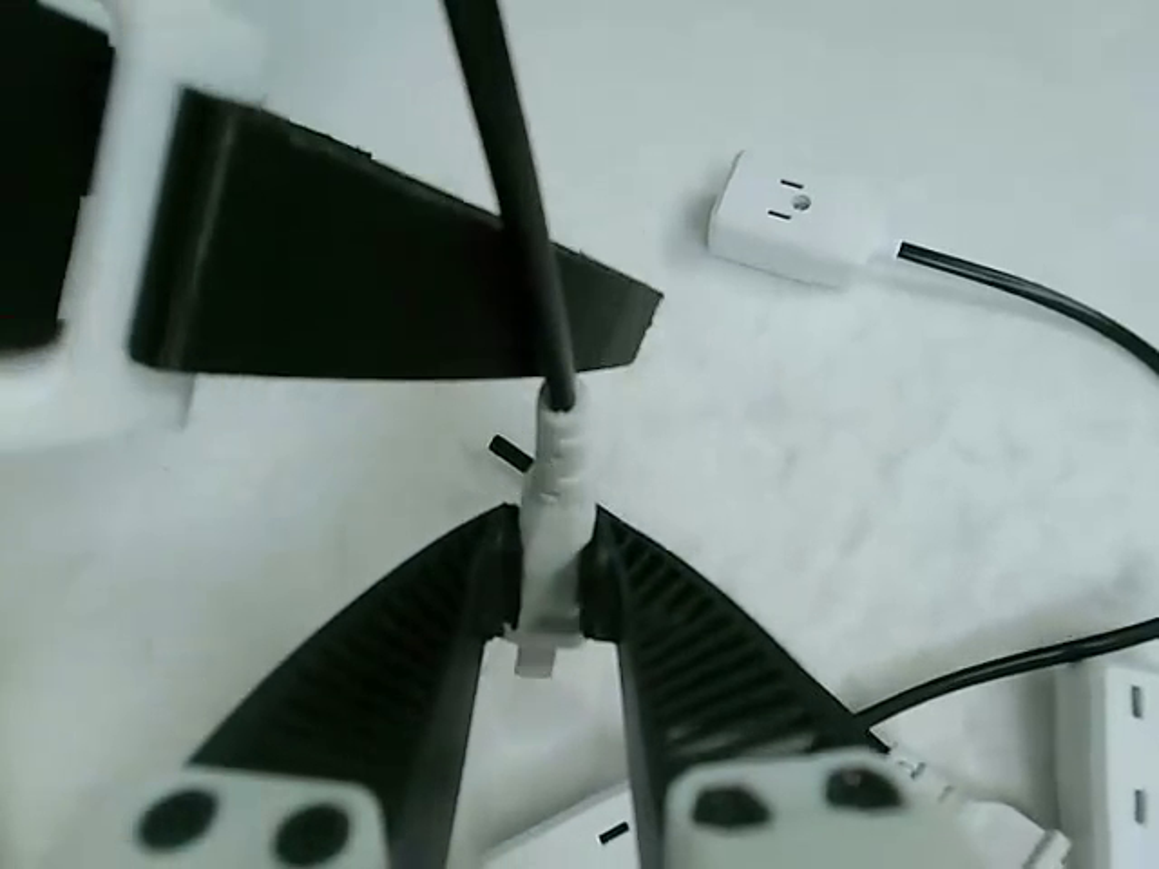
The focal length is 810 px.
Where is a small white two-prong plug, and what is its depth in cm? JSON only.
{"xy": [551, 477], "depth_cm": 12.6}
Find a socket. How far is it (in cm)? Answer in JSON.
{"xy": [790, 214], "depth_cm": 25.7}
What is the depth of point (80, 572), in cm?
24.4
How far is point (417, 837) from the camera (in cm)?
8.1
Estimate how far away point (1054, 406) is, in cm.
24.7
